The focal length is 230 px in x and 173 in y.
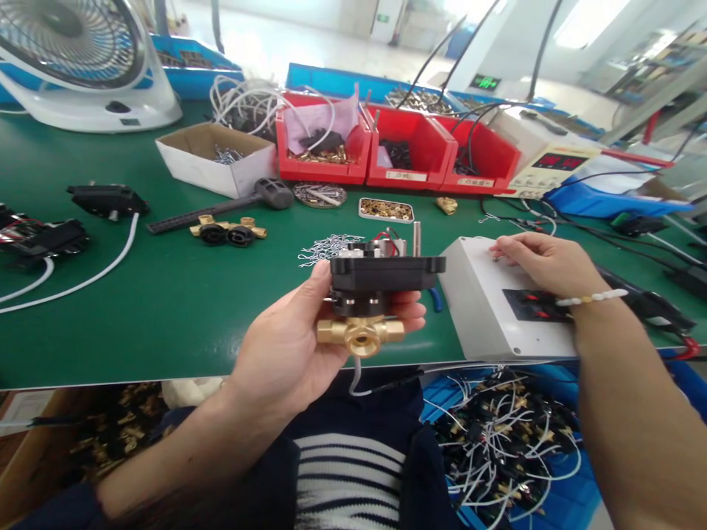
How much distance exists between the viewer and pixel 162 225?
30.8 centimetres

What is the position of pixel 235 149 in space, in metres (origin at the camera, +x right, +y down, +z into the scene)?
(-0.221, -0.287, 0.440)

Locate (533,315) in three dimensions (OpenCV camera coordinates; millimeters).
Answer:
(187, 70, 248)

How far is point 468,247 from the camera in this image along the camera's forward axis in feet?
1.04

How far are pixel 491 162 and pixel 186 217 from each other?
0.62 meters

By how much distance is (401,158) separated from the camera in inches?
23.29

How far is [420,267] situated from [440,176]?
1.530 feet

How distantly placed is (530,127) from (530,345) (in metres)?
0.58

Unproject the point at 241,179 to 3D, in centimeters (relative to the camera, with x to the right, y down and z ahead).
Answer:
(-17.8, -17.9, 37.0)

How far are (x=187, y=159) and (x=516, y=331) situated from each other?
521 millimetres

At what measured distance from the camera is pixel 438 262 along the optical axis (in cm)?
10.8

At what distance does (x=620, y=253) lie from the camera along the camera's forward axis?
1.707 feet

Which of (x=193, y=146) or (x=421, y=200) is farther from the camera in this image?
(x=421, y=200)

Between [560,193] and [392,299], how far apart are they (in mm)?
668

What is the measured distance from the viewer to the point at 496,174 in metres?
0.53

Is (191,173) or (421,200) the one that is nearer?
(191,173)

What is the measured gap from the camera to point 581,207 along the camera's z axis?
0.56 m

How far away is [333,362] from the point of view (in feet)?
0.47

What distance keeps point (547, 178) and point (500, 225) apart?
0.18 m

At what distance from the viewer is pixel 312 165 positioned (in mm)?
422
